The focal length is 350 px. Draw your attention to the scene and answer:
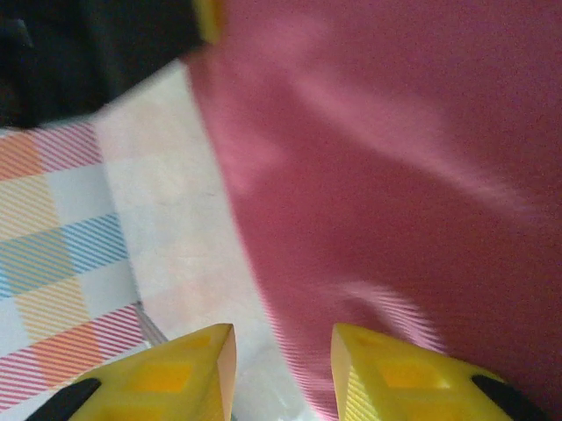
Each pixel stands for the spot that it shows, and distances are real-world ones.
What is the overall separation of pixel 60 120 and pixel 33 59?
1.8 centimetres

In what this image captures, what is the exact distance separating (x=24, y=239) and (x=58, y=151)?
14.6 centimetres

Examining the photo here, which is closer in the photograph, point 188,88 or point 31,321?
point 188,88

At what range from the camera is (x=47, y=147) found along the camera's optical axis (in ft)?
1.740

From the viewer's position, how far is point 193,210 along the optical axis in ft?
0.913

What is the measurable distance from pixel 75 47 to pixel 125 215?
0.418 meters

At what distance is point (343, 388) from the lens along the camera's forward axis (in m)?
0.077

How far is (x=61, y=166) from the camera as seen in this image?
545 mm

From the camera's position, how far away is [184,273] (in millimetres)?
340

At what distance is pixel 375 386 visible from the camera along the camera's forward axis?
60 mm

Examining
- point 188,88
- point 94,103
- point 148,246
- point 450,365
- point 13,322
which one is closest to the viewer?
point 450,365

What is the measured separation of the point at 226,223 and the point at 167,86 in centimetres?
11.3

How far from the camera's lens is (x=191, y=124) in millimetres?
238

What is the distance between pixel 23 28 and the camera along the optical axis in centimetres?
9.6

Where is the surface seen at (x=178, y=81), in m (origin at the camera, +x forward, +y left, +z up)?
(0.237, 0.068, 0.090)

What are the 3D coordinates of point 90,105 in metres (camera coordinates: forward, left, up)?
(0.109, 0.059, 0.034)

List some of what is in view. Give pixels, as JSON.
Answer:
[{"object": "red cloth", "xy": [395, 175]}]

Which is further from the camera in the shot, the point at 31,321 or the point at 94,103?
the point at 31,321
